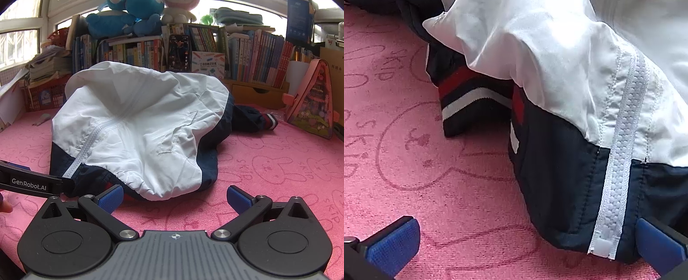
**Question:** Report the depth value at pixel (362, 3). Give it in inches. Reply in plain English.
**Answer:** Its depth is about 13.7 inches.

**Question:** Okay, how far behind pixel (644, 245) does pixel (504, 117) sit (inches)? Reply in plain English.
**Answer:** Pixel (504, 117) is farther by 3.1 inches.

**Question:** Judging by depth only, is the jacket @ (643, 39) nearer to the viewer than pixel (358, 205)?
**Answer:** no

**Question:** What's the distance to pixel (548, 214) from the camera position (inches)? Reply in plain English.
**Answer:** About 5.7 inches from the camera.

